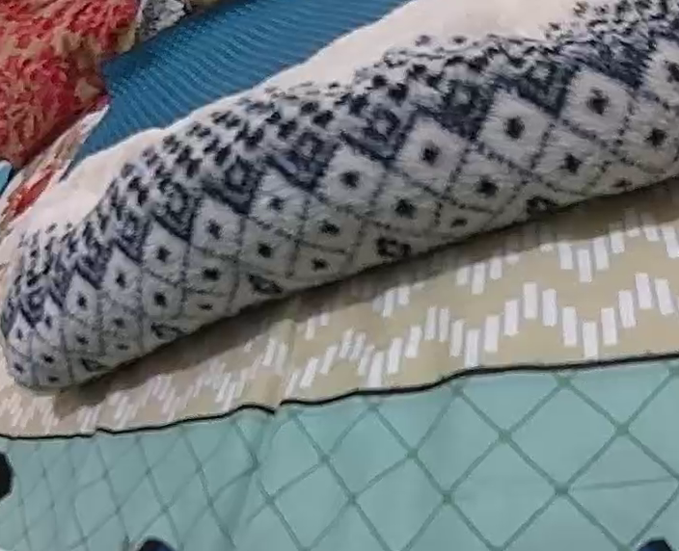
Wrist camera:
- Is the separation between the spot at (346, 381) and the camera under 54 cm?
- yes
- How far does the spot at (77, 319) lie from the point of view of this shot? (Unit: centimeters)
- The camera is 28.2 cm from the spot at (77, 319).
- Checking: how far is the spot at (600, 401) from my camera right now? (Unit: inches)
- Estimated at 6.5 in.
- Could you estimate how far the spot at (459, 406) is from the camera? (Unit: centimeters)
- Maybe 19.1 cm.
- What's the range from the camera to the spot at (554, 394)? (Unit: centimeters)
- It's about 17.5 cm away.
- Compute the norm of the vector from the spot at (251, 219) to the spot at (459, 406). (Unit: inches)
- About 4.3 in.
